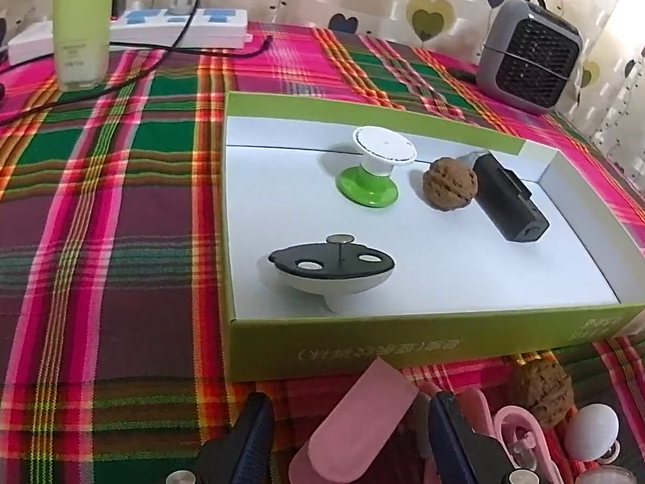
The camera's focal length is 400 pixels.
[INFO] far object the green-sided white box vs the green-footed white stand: the green-footed white stand
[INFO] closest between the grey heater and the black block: the black block
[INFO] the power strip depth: 11 in
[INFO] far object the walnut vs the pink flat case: the walnut
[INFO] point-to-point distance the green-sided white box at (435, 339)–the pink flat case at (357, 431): 2 in
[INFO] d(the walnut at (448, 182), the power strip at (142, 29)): 12 in
